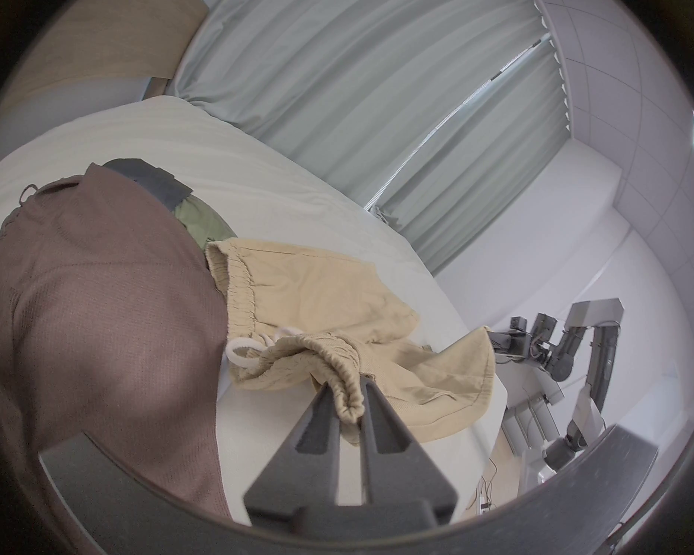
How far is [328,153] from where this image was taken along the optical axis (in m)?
1.032

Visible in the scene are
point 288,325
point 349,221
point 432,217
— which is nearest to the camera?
point 288,325

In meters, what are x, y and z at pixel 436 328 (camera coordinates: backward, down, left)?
(-0.643, 0.182, -0.322)

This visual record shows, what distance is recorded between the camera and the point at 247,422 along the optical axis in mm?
141

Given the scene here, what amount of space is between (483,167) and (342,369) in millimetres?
1983

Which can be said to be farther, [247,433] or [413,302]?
[413,302]

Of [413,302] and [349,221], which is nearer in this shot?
[413,302]

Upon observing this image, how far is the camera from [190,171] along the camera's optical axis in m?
0.295

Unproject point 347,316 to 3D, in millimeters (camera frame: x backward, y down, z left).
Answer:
(-344, 69, -1)

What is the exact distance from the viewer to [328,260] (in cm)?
42.1

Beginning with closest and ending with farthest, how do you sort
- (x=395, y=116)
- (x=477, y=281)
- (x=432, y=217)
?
(x=395, y=116) → (x=432, y=217) → (x=477, y=281)

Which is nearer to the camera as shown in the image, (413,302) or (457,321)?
(413,302)

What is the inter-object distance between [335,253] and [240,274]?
0.293 metres

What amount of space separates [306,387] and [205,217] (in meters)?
0.256

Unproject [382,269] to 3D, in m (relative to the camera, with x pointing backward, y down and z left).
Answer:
(-0.670, -0.030, -0.124)

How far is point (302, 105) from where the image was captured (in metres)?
0.789

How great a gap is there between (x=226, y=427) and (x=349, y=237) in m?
0.619

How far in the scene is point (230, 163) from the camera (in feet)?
1.442

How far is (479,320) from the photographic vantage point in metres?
1.881

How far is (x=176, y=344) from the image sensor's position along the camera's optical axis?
0.363 ft

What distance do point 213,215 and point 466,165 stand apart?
174.5 cm

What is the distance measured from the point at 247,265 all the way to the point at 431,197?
1619mm

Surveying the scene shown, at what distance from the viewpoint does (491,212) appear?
1727 mm
